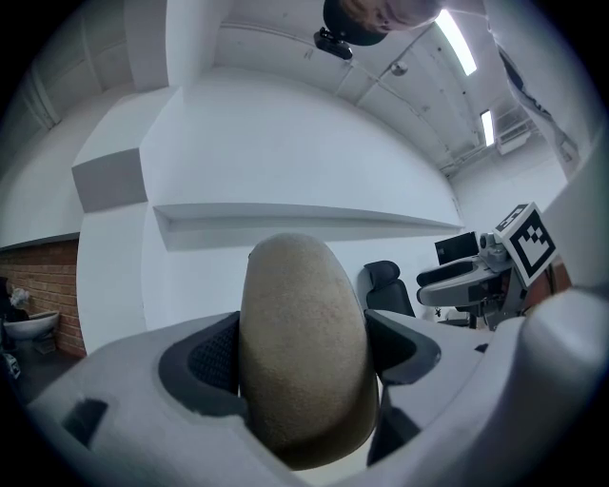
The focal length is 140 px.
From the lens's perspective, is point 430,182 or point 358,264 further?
point 430,182

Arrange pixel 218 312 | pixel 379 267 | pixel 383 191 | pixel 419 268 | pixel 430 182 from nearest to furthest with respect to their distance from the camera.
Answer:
pixel 218 312 → pixel 379 267 → pixel 383 191 → pixel 419 268 → pixel 430 182

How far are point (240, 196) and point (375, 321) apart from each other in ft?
2.060

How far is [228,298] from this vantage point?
0.587 metres

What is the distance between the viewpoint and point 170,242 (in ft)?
1.756

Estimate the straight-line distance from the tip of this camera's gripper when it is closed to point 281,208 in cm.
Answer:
62.3

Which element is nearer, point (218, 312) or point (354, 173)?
point (218, 312)

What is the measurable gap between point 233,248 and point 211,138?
0.593m

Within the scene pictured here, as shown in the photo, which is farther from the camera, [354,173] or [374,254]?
[374,254]

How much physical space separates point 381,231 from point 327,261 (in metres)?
1.225

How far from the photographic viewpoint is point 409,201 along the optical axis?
1.200 m

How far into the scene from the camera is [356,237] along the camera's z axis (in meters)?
0.995

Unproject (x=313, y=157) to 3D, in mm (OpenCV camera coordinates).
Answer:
(55, -520, 804)

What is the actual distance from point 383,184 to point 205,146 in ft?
4.137

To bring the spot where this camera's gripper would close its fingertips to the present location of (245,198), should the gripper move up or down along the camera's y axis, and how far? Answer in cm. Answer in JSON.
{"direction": "up", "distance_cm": 23.9}

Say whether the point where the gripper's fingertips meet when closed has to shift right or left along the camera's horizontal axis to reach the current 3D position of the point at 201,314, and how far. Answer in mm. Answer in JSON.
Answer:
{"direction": "left", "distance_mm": 464}

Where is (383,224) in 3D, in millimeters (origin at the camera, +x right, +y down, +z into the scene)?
(692, -153, 1172)

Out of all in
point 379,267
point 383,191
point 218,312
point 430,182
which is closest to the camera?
point 218,312

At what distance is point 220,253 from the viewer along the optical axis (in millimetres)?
623

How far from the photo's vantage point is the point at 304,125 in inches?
34.67

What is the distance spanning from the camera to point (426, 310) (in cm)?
119.5

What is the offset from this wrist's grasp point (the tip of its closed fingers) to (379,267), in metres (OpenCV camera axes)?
(0.485, 0.116, 0.771)

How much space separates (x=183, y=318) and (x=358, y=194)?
1158 mm

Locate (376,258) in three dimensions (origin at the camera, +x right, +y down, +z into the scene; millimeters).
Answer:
(549, 123, 1029)

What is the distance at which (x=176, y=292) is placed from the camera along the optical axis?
0.496 meters

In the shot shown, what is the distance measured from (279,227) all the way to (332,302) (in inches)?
28.82

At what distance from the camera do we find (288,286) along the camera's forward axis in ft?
0.238
